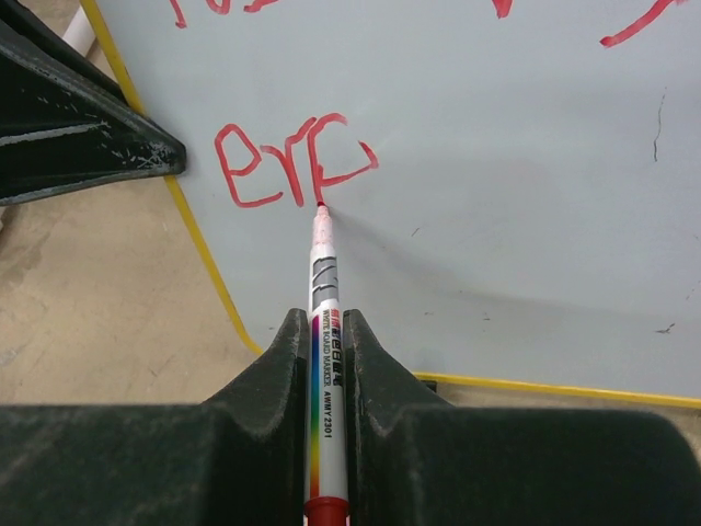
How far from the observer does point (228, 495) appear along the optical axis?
37 millimetres

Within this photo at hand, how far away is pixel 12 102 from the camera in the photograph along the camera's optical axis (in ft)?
0.542

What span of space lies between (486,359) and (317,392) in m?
0.155

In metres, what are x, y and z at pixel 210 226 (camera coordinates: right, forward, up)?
(-0.067, 0.227, 0.018)

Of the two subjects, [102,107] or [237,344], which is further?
[237,344]

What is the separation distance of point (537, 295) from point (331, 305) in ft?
0.358

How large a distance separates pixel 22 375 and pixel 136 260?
0.123 m

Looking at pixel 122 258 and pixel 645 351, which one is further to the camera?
pixel 122 258

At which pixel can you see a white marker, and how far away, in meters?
(324, 330), 0.125 meters

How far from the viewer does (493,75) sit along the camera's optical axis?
0.154 metres

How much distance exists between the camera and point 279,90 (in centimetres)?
17.5

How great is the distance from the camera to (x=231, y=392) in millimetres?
84

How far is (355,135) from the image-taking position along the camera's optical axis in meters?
0.180

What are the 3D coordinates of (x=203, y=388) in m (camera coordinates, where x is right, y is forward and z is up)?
(-0.099, 0.314, -0.084)

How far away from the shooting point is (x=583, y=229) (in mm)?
181

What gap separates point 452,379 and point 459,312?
5.1 centimetres

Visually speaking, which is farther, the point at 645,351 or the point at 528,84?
the point at 645,351

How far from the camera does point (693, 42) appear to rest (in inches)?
5.34
